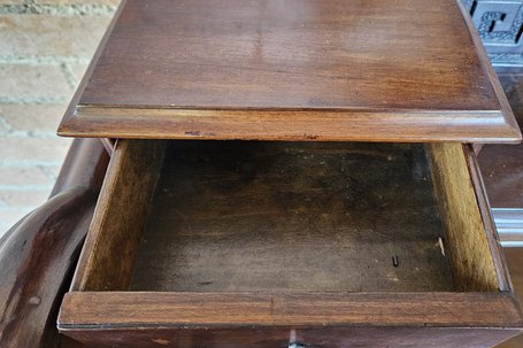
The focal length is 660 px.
Which is closest to the camera between pixel x=447, y=315 and pixel x=456, y=285?

Pixel x=447, y=315.

what depth is pixel x=384, y=275 at

0.353m.

Taking depth into account, what's the distance between the open wooden drawer at x=293, y=250 and pixel x=384, y=275?

0.051m.

What is the depth value of the open wooden drawer at x=293, y=250?

0.361m.

Checking: how far is pixel x=330, y=16 from my camera right now?

0.354m.

Please give distance of pixel x=330, y=16 from pixel x=456, y=285.

0.159m.

